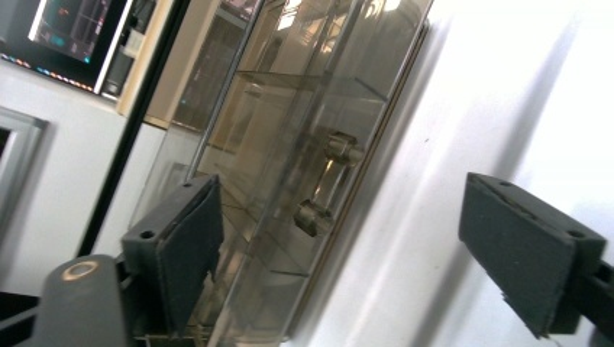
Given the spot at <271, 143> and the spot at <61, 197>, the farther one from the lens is the spot at <61, 197>.
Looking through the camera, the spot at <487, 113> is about 15.5 cm away.
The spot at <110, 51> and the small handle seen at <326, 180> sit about 163.5 cm from each other.
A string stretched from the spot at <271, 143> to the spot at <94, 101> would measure 124.4 cm.
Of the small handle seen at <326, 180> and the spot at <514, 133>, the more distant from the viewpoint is the spot at <514, 133>.
